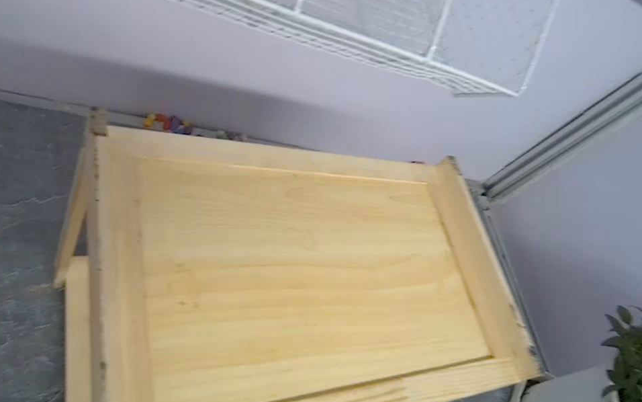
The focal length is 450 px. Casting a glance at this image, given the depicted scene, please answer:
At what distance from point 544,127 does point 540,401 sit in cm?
41.5

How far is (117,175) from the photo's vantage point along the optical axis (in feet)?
0.815

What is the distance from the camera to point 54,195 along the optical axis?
43.7 cm

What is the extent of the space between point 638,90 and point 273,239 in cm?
68.8

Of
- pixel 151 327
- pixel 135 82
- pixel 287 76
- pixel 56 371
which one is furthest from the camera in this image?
pixel 287 76

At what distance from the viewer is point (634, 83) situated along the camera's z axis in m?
0.727

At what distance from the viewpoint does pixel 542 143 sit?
83.6cm

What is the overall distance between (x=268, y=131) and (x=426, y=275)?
356 mm

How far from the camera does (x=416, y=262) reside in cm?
35.9

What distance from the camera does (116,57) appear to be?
1.562ft

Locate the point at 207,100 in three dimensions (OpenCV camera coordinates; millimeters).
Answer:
(-146, -119, 562)

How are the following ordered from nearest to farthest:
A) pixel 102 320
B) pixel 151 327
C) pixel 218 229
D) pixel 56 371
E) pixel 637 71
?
pixel 102 320, pixel 151 327, pixel 218 229, pixel 56 371, pixel 637 71

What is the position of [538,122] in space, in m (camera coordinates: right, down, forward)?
(0.356, -0.123, 0.779)

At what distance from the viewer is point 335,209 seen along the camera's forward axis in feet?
1.105

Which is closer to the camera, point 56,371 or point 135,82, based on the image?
point 56,371

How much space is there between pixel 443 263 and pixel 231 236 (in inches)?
7.24

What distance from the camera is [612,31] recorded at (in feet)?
2.059

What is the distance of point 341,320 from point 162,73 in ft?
1.182

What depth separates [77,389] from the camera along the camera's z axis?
35.7 cm

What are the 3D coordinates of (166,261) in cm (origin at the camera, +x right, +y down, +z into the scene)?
(-8.7, 3.2, 24.7)

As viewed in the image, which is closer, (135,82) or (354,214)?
(354,214)

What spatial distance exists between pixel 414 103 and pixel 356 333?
1.440 feet

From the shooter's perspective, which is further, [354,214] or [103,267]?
[354,214]
